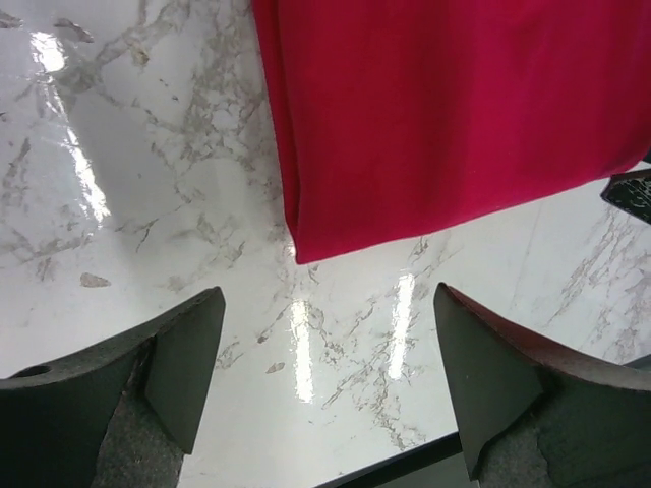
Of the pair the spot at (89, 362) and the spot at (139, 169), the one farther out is the spot at (139, 169).
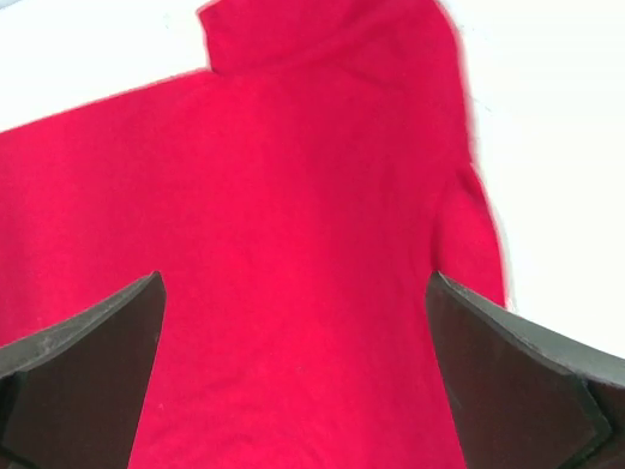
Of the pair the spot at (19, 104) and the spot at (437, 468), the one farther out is the spot at (19, 104).
